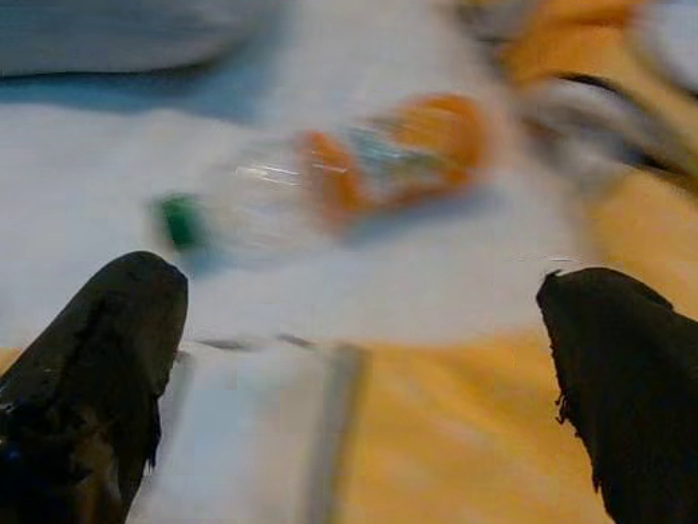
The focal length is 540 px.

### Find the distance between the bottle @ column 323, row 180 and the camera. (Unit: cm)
around 28 cm

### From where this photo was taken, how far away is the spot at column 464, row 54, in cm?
around 45 cm

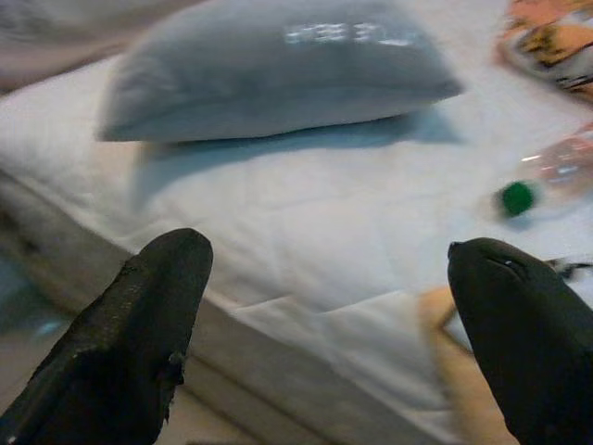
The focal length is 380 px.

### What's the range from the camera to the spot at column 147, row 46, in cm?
around 38 cm

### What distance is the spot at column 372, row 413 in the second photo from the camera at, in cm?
around 35 cm

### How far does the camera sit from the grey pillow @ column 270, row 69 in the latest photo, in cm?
around 39 cm

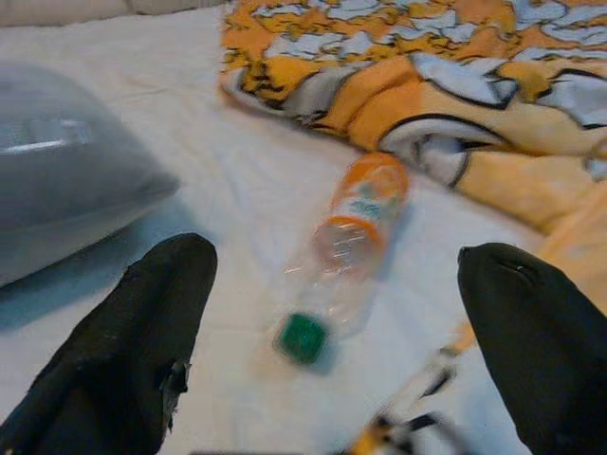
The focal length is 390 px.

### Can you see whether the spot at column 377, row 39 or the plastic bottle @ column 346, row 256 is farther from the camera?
the spot at column 377, row 39

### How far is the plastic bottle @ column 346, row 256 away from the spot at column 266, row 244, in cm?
around 8 cm

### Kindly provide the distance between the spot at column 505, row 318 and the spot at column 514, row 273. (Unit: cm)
around 1 cm

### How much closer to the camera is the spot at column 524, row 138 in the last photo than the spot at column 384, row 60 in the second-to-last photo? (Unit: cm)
7 cm

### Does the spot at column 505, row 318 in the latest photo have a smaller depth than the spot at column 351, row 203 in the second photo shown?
yes

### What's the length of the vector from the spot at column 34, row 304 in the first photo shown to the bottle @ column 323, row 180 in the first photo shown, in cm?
around 17 cm

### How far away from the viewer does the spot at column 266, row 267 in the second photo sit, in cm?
around 37 cm

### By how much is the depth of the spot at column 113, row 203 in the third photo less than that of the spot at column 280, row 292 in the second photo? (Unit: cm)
9 cm

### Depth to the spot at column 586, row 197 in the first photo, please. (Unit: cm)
around 28 cm

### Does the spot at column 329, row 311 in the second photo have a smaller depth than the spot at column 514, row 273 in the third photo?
no

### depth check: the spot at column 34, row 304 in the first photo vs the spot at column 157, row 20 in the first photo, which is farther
the spot at column 157, row 20 in the first photo

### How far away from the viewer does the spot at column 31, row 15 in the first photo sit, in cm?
around 36 cm

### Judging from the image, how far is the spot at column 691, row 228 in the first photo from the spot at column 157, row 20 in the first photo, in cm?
around 33 cm

